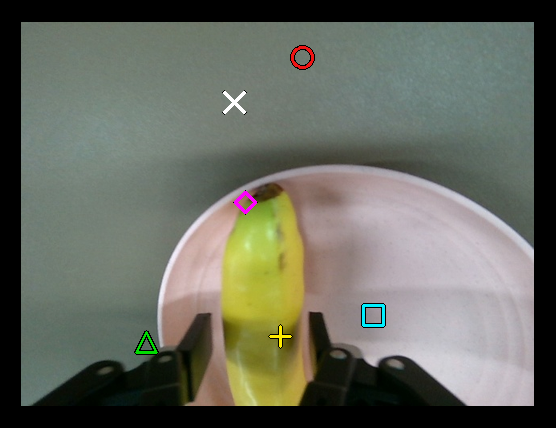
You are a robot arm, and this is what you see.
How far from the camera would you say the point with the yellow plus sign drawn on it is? 136 mm.
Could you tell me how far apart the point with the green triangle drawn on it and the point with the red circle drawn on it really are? 207 mm.
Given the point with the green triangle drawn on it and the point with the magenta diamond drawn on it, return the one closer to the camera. The point with the magenta diamond drawn on it.
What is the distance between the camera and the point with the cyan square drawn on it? 162 mm.
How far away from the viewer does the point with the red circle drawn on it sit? 144 mm.
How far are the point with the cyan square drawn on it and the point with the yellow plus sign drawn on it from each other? 55 mm.
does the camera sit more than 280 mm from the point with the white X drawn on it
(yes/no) No.
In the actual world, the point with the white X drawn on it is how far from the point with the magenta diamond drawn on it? 57 mm.
